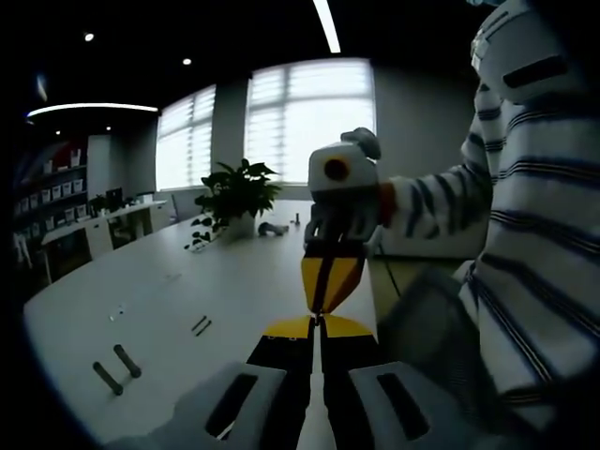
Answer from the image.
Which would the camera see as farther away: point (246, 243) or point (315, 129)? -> point (315, 129)
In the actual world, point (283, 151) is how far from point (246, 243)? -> roughly 2.0 m
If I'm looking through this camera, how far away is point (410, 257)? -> roughly 2.4 m
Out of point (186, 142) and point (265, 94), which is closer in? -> point (265, 94)
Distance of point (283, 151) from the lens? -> roughly 2.4 m
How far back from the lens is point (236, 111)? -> roughly 2.3 m
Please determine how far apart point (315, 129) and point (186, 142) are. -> roughly 2.4 m
